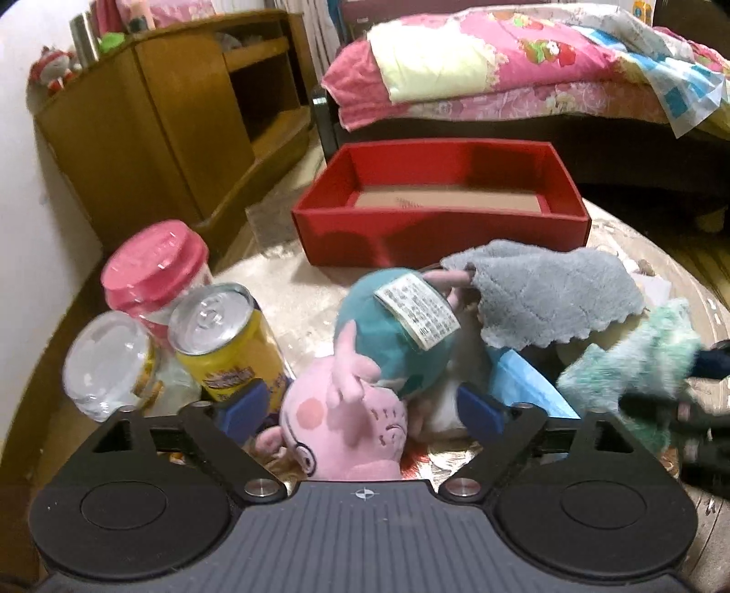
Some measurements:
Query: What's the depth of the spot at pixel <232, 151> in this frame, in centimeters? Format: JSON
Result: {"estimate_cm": 81.1}
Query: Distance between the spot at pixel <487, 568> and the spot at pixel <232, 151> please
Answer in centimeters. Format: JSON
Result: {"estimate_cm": 98.2}
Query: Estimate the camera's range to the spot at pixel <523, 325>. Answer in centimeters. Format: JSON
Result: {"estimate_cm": 17.9}
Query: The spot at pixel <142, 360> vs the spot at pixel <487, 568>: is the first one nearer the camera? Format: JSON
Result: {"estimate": false}
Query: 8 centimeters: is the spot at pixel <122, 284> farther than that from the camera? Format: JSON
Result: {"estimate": true}
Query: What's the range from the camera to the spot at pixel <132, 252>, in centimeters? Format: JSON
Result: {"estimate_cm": 19.0}
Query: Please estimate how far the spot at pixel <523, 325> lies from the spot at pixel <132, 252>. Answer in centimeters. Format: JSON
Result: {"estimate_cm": 25.3}
